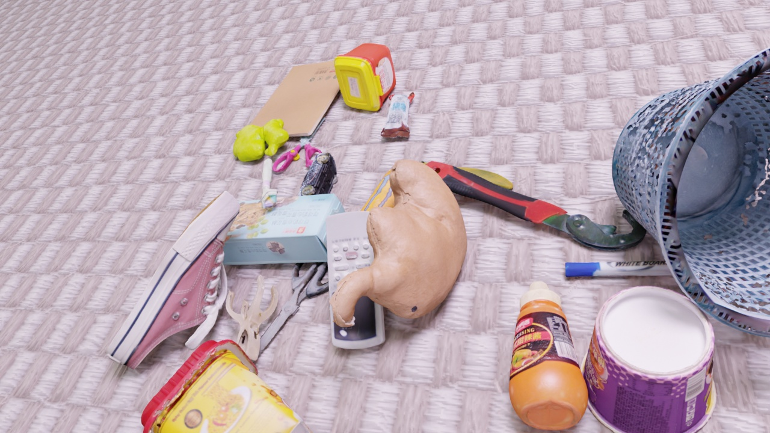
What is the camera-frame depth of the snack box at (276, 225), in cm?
71.2
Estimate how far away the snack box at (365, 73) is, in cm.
88.5
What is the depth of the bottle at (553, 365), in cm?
51.9
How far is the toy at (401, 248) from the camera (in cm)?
58.0
